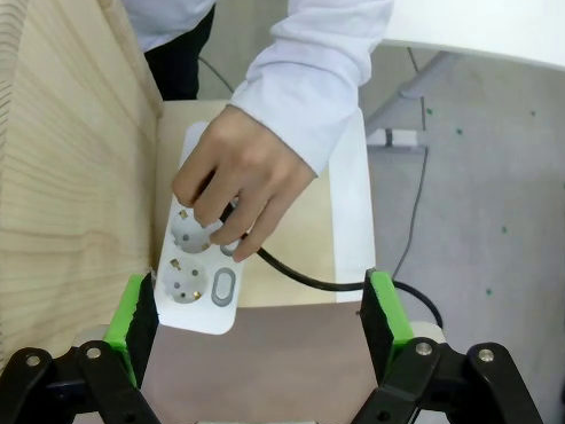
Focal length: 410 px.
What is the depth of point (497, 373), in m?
0.078
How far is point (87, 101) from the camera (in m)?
0.186
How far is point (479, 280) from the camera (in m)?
1.308
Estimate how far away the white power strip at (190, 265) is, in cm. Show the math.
Physical size ≈ 6.7 cm
Edge pixels: (160, 259), (240, 275)
Size in the image = √((240 − 160)² + (275 − 259)²) = 82 px
Distance = focal length × physical size ÷ size in the image = 410 × 6.7 ÷ 82 = 33.5 cm
